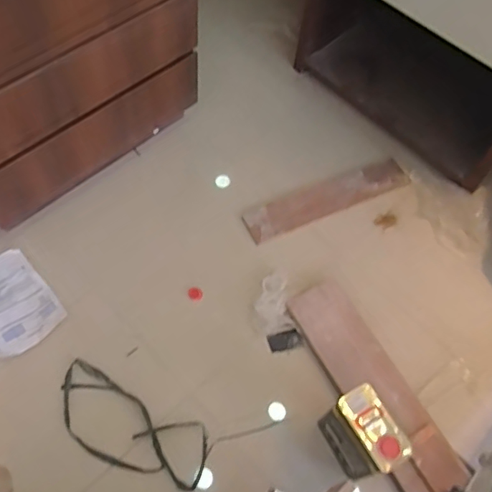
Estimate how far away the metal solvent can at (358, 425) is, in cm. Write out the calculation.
Edges: (338, 398), (389, 472)
Real size ≈ 20.8 cm
Size in the image = √((389 − 338)² + (472 − 398)²) = 90 px
Focal length ≈ 510 px
Distance = focal length × real size ÷ size in the image = 510 × 20.8 ÷ 90 = 117.9 cm
